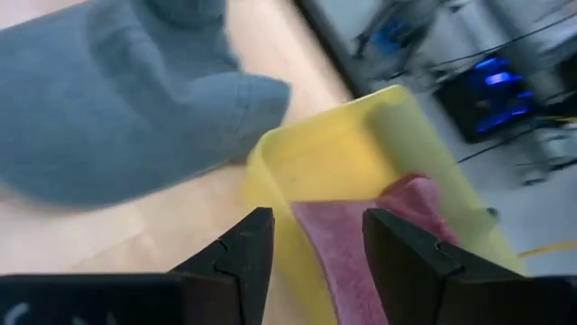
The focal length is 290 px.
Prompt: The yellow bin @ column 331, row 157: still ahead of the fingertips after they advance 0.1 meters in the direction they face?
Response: Yes

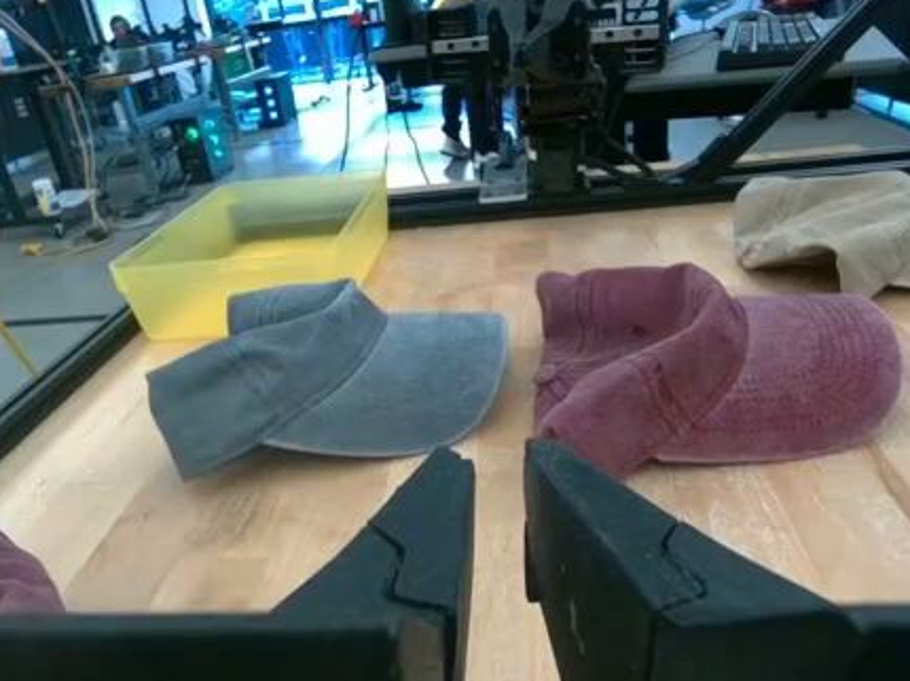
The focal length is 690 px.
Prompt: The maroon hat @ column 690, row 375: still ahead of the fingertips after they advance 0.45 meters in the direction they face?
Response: No

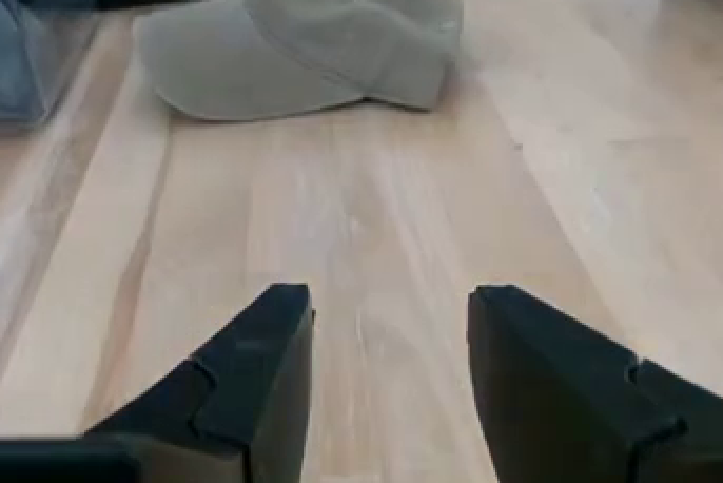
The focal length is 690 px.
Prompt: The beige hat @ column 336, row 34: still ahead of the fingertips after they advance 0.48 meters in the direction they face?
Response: No

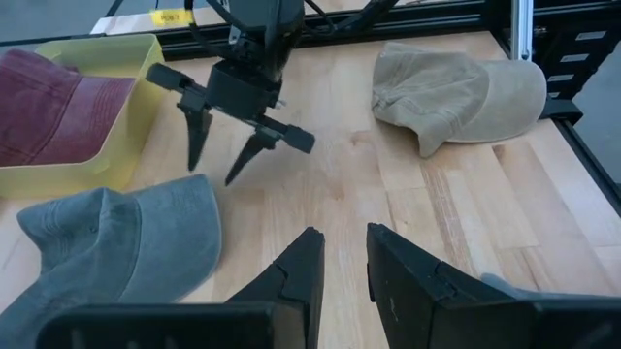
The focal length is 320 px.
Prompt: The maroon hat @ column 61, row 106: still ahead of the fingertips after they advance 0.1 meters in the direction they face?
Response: Yes

